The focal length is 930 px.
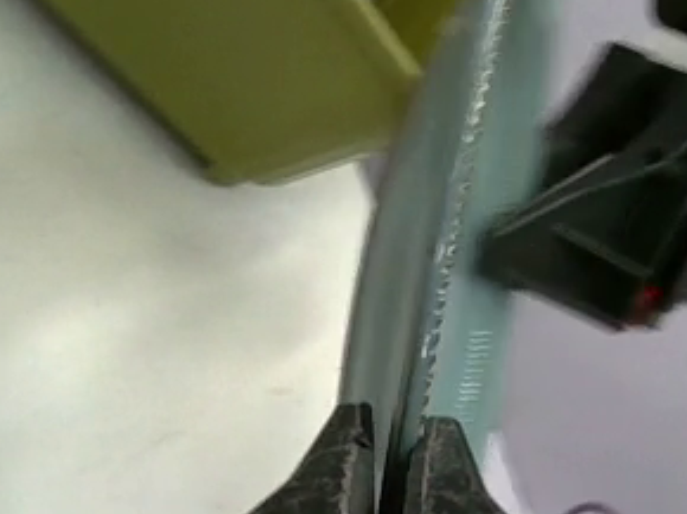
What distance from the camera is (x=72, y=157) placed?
1.641 ft

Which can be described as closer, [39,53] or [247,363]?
[39,53]

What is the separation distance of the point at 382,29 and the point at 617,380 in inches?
18.04

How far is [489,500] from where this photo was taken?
10.0 centimetres

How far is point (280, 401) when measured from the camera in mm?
588

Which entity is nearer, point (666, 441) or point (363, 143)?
point (363, 143)

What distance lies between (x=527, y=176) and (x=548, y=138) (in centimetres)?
3.4

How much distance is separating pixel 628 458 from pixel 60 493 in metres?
0.556

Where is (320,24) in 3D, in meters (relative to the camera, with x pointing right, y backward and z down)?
(-0.010, -0.470, -0.113)

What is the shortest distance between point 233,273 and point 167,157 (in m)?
0.080

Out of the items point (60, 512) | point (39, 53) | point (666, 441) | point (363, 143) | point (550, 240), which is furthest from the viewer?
point (666, 441)

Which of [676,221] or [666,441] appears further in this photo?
[666,441]

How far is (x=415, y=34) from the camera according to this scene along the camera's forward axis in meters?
0.660

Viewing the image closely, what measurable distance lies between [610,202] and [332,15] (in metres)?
0.195

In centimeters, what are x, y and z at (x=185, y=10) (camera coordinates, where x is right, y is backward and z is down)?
(-7.6, -47.8, -12.1)

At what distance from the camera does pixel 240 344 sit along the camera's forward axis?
0.570 m

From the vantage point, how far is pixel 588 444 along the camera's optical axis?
0.828 m

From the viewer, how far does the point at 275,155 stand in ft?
1.828

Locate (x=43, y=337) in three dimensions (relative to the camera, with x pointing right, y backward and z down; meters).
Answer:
(-0.138, -0.446, 0.038)

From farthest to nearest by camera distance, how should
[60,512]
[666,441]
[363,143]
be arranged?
1. [666,441]
2. [363,143]
3. [60,512]

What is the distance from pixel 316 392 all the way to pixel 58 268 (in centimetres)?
21.4

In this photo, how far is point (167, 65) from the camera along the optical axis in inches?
20.17

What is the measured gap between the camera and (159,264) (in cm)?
53.1
